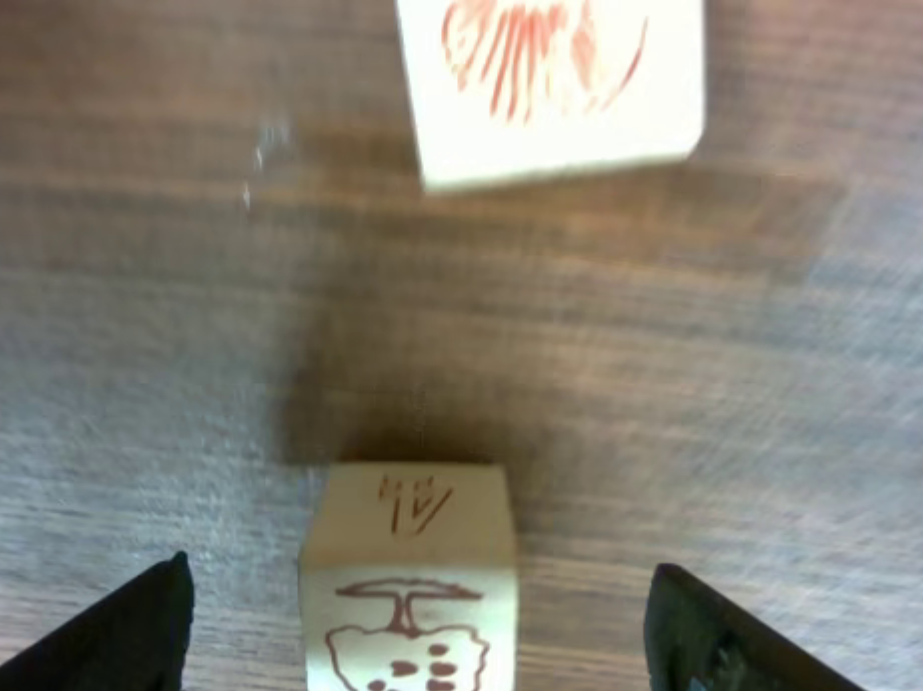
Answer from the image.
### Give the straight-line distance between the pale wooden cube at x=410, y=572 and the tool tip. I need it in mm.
11 mm

